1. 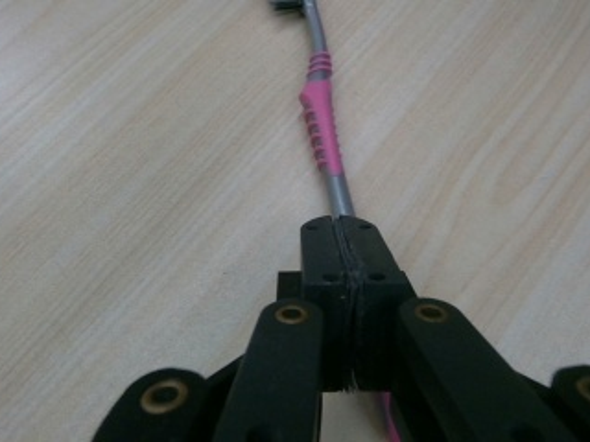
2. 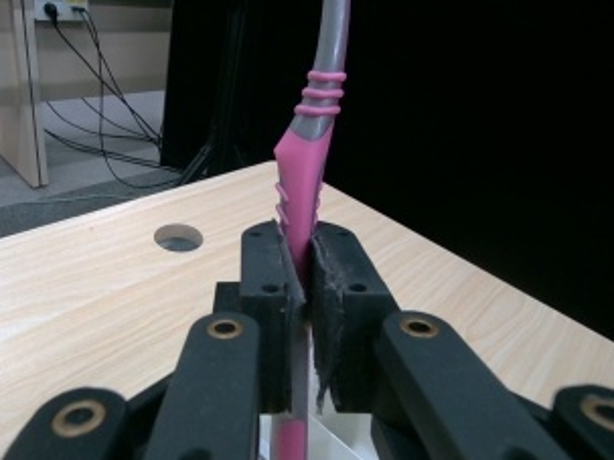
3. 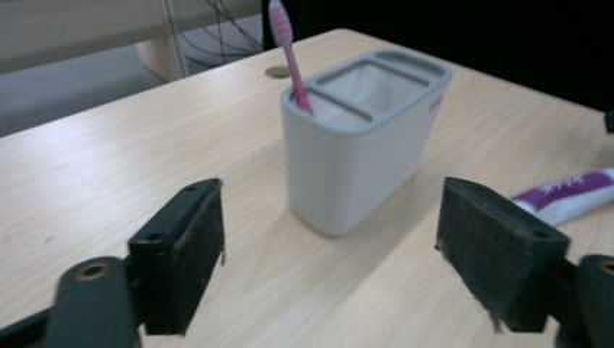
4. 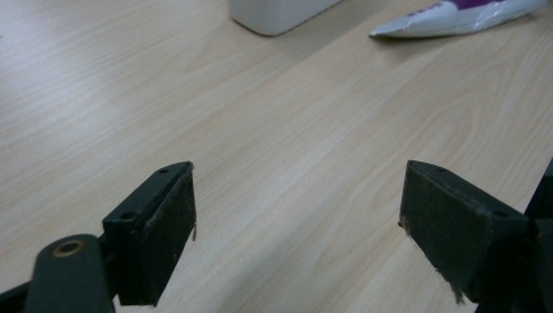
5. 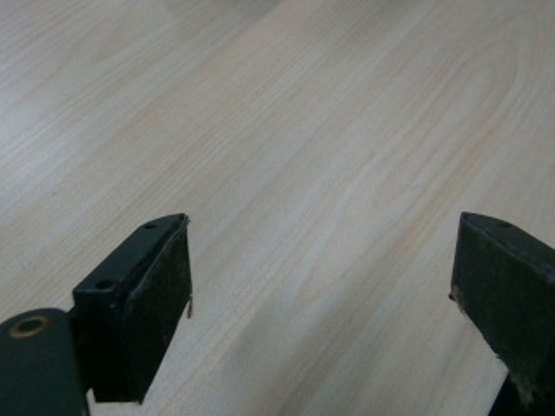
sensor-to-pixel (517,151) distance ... 16 centimeters
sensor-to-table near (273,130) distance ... 18 centimeters
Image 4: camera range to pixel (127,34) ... 25 centimeters
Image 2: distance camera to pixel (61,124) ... 175 centimeters
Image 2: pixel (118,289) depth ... 36 centimeters
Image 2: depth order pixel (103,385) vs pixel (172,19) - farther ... Pixel (172,19)
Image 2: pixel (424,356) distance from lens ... 7 centimeters
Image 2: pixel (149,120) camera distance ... 190 centimeters
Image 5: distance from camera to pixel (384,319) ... 13 centimeters
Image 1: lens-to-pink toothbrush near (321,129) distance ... 14 centimeters
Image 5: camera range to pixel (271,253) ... 15 centimeters
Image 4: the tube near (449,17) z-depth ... 25 centimeters
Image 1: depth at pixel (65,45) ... 16 centimeters
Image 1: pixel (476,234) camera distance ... 13 centimeters
